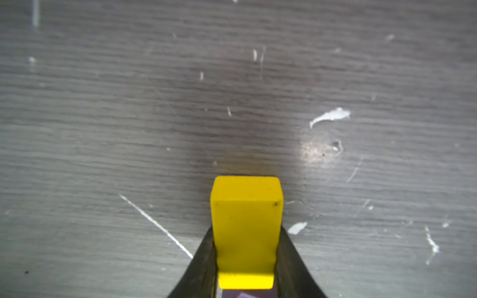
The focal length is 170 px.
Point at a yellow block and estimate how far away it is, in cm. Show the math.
Location: (246, 199)
Edge pixels: (213, 232), (279, 232)
Span in pixels = 279 - 213 = 66 px
Physical span ≈ 2.9 cm
Distance = focal length × physical span / span in pixels = 170 × 2.9 / 66 = 7.5 cm
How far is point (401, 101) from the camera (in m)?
0.065
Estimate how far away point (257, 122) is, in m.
0.070
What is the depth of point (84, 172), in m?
0.083
